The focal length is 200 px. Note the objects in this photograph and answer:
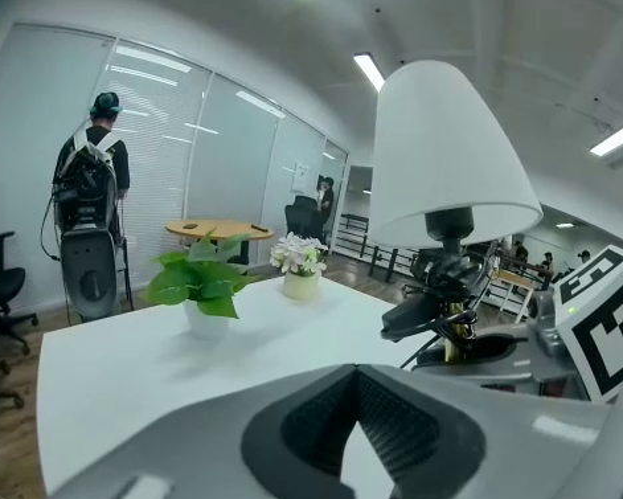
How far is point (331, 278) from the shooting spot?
290.8 cm

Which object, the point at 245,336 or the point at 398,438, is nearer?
the point at 398,438

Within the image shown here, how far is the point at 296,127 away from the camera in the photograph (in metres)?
2.81

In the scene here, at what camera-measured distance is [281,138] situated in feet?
8.75

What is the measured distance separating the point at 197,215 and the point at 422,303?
2429mm

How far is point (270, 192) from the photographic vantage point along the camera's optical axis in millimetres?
2812

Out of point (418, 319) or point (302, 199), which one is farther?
point (302, 199)

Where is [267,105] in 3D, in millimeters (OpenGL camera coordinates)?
(-624, 1854, -2337)

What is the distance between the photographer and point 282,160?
9.205 ft

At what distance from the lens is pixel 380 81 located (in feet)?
6.49

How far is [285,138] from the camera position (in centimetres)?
271.0

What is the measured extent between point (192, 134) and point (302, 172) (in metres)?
1.71

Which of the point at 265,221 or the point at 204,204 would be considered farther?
the point at 265,221

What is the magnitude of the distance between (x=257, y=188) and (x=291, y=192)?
0.63 meters

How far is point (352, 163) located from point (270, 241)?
243.5 cm

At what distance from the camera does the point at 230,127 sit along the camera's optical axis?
2104 millimetres

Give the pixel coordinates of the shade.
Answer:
[446,151]

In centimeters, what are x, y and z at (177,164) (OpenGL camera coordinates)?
(-135.3, 84.3, -182.4)
